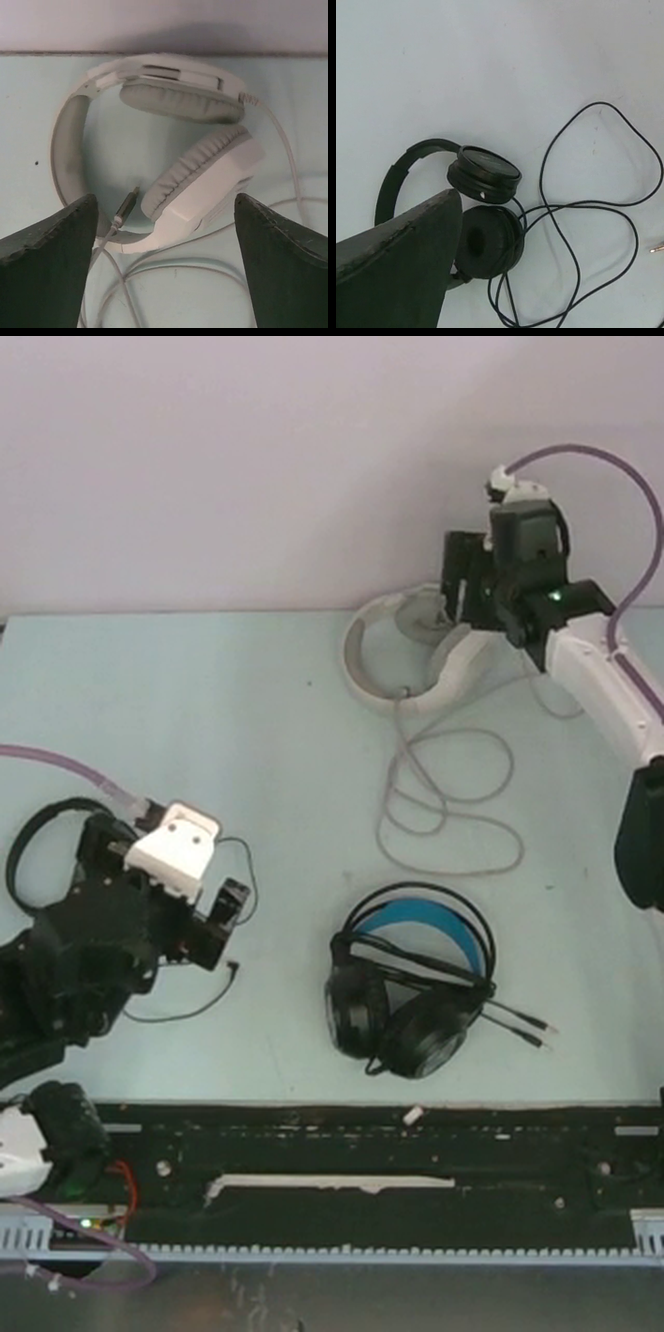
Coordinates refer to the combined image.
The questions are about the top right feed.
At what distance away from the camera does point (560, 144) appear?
0.425m

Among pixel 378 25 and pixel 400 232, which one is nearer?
pixel 400 232

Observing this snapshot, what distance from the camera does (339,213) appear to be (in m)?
0.539

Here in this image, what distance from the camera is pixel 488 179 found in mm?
386

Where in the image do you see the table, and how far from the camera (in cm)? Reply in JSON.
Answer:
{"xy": [470, 45], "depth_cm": 52.8}

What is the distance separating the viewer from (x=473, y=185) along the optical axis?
386 mm

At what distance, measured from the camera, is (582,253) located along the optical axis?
0.379 m

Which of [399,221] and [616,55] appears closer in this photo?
[399,221]

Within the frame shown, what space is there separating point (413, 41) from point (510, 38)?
14.7cm

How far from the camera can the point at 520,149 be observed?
0.446m

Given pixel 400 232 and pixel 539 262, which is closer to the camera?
pixel 400 232

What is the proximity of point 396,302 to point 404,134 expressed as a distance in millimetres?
443

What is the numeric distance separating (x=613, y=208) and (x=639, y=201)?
0.088 ft

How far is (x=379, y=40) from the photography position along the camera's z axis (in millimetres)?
609

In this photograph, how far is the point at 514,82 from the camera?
47.7cm

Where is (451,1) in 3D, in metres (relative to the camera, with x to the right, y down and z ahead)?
(-0.063, -0.223, 0.569)

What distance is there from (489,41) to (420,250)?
1.434 ft

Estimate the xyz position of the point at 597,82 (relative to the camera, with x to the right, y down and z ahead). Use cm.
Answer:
(10.6, -8.8, 42.6)
